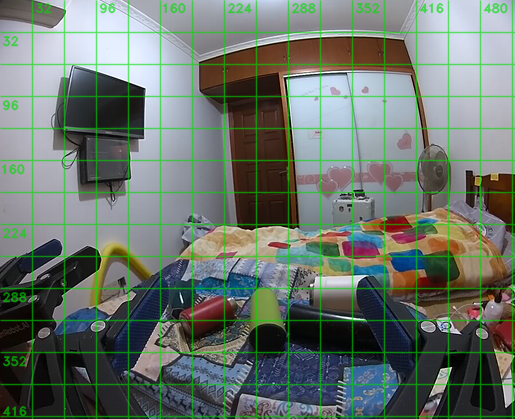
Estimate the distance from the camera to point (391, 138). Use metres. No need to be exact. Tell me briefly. 1.9 m, roughly.
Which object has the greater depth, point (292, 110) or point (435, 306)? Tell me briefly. Point (292, 110) is farther.
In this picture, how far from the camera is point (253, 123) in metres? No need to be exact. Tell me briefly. It's roughly 3.0 m from the lens.
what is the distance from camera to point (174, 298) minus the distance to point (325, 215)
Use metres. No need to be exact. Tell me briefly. My estimate is -1.8 m.
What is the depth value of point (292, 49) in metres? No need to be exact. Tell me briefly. 2.1 m from the camera.
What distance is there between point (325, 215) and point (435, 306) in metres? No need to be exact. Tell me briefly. About 1.7 m.
